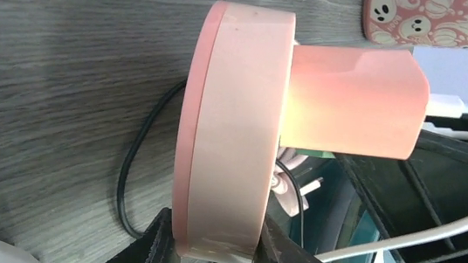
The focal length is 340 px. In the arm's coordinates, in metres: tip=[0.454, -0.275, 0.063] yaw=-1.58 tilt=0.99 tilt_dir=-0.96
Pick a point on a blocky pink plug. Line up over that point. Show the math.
Blocky pink plug: at (354, 101)
Spot straight below the gripper: (144, 187)
Gap right in the image: about 0.010 m
Gap up in the image: about 0.053 m
Image right, in the arm's axes = (cos(yaw), sin(yaw)) = (cos(-1.58), sin(-1.58)) = (-0.009, -1.000)
Image up, in the arm's axes = (-sin(yaw), cos(yaw)) = (1.000, -0.009)
Move = gap right * image right + gap up * image up = 0.010 * (-0.009, -1.000) + 0.053 * (1.000, -0.009) = (0.053, -0.010) m
New position = tip + move = (0.454, -0.275) + (0.053, -0.010) = (0.507, -0.285) m
Length of the move = sqrt(0.053^2 + (-0.010)^2) = 0.054 m
Lined up before moving (within 0.02 m)? 0.054 >= 0.02, so no
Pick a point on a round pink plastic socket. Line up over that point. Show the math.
Round pink plastic socket: at (231, 119)
Spot straight below the gripper: (144, 187)
Gap right in the image: about -0.027 m (measured in the arm's xy plane; from this camera angle, the point appears right of the landing spot)
Gap up in the image: about 0.051 m
Image right, in the arm's axes = (cos(yaw), sin(yaw)) = (cos(-1.58), sin(-1.58)) = (-0.009, -1.000)
Image up, in the arm's axes = (-sin(yaw), cos(yaw)) = (1.000, -0.009)
Move = gap right * image right + gap up * image up = -0.027 * (-0.009, -1.000) + 0.051 * (1.000, -0.009) = (0.051, 0.027) m
New position = tip + move = (0.454, -0.275) + (0.051, 0.027) = (0.505, -0.248) m
Length of the move = sqrt(0.051^2 + 0.027^2) = 0.058 m
Lined up before moving (within 0.02 m)? 0.058 >= 0.02, so no
